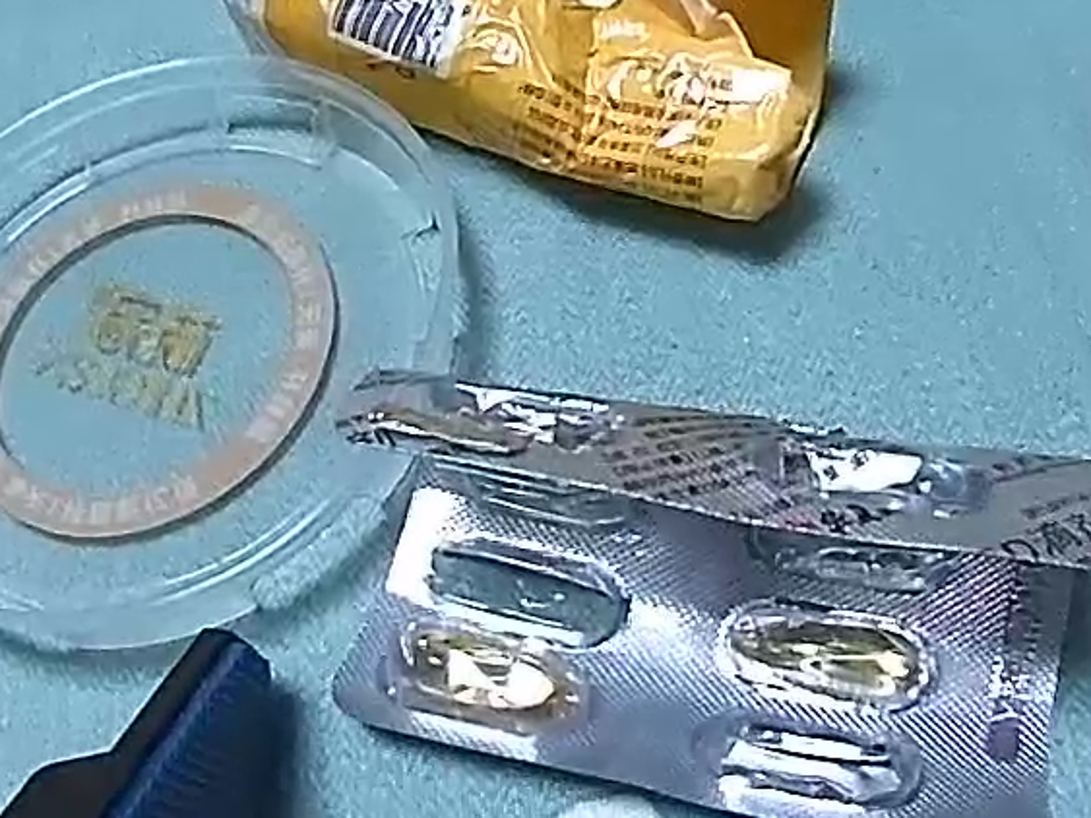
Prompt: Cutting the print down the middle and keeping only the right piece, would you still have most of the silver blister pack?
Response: yes

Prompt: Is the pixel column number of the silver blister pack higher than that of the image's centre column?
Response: yes

